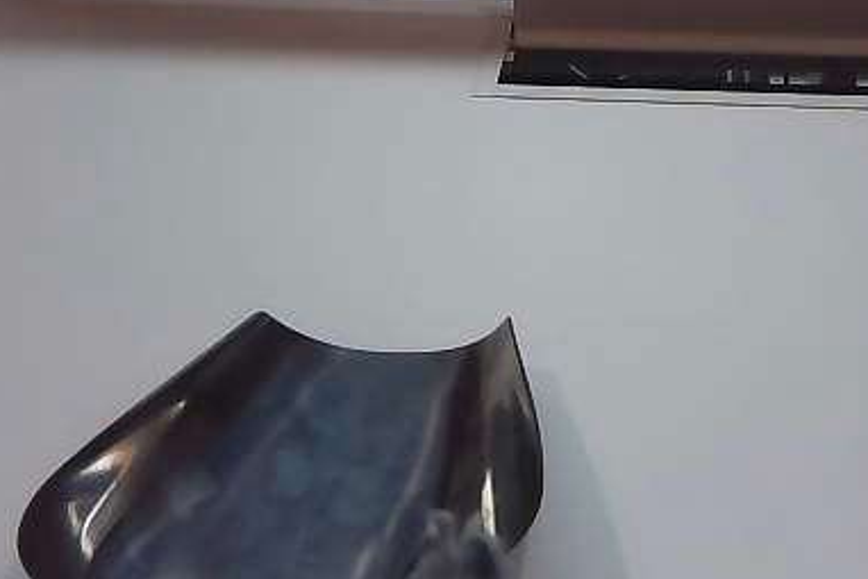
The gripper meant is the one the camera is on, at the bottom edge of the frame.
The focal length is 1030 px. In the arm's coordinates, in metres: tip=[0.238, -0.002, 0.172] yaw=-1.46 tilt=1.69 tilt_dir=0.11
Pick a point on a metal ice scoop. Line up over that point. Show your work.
Metal ice scoop: at (271, 493)
Going straight down, the gripper lands: below the picture
Error right in the picture ≈ -0.078 m
Error up in the picture ≈ 0.152 m
Picture right, in the arm's axes = (cos(yaw), sin(yaw)) = (cos(-1.46), sin(-1.46)) = (0.111, -0.994)
Picture up, in the arm's axes = (-sin(yaw), cos(yaw)) = (0.994, 0.111)
Move = error right × picture right + error up × picture up = -0.078 × (0.111, -0.994) + 0.152 × (0.994, 0.111) = (0.142, 0.094) m
New position = tip + move = (0.238, -0.002) + (0.142, 0.094) = (0.380, 0.092) m
Distance to move = √(0.142² + 0.094²) = 0.170 m
Lined up to begin with (within 0.02 m)? 0.170 ≥ 0.02, so no
